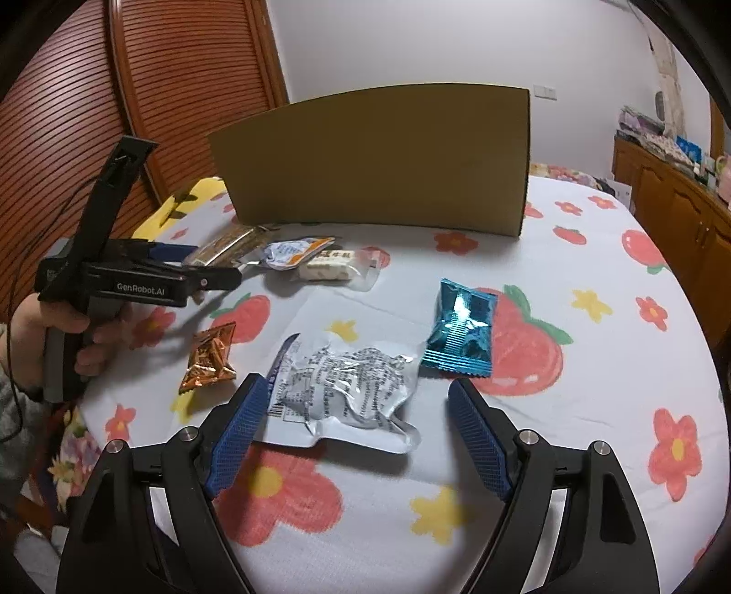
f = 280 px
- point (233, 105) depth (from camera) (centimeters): 82.9
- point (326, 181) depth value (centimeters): 23.2
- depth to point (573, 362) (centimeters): 11.3
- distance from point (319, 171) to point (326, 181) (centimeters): 1.2
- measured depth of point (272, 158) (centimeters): 23.0
